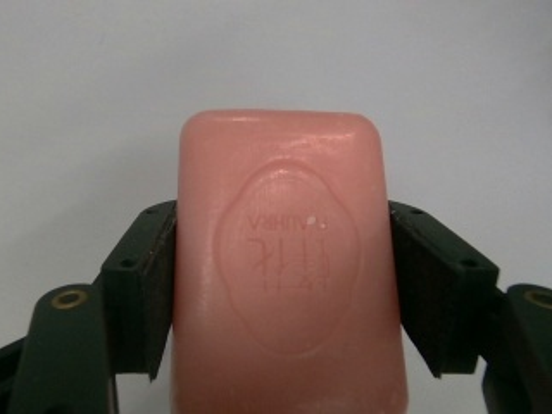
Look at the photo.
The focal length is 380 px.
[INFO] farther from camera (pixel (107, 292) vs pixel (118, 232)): pixel (118, 232)
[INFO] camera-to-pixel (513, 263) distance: 17.4 cm
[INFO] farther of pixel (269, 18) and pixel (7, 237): pixel (269, 18)
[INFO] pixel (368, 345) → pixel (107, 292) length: 5.4 cm
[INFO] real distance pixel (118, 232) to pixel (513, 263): 17.1 cm
